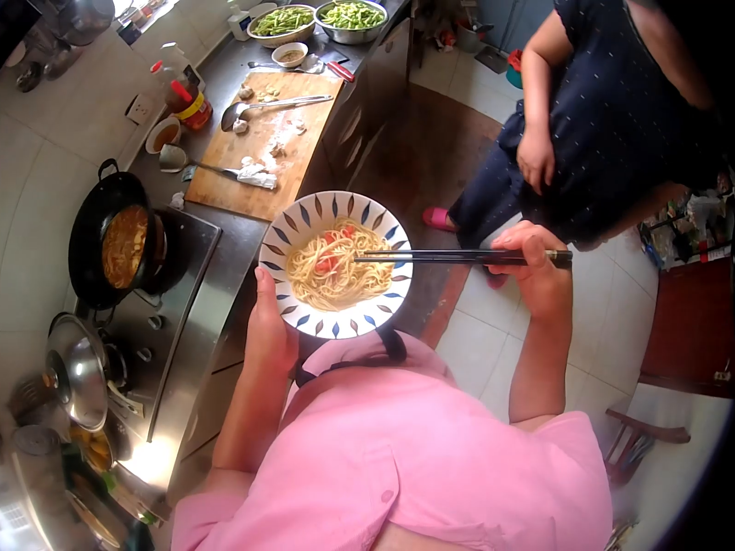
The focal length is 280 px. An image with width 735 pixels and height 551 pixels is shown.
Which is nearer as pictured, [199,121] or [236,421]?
[236,421]

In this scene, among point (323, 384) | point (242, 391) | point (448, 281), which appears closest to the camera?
point (242, 391)

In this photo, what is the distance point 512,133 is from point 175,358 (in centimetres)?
104.7

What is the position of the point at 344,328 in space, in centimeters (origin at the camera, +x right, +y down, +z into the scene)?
(-2.5, 6.1, 31.8)

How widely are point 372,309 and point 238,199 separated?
50.1 centimetres

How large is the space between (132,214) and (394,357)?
0.749 m

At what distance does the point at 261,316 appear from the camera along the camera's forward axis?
0.927ft

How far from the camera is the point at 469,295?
138.1 cm

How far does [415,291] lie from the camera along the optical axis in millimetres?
1509

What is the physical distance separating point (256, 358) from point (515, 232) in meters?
0.298

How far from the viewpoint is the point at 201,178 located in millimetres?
652

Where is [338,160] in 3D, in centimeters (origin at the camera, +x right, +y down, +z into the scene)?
(-10.7, -46.2, 106.9)

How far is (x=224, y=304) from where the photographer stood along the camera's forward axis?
63.4cm

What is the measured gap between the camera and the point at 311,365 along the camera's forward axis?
442mm

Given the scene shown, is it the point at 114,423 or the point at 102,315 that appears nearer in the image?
the point at 102,315

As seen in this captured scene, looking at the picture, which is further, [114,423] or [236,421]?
[114,423]

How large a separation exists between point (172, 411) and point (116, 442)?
34.1cm

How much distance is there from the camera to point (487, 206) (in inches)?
34.42

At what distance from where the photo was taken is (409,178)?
149.7 cm

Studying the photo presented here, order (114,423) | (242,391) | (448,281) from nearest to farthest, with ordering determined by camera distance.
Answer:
(242,391) < (114,423) < (448,281)

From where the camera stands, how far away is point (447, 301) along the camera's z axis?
1431mm

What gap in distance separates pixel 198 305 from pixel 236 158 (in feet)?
1.344

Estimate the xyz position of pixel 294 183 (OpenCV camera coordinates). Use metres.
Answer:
(-0.174, -0.225, 0.647)
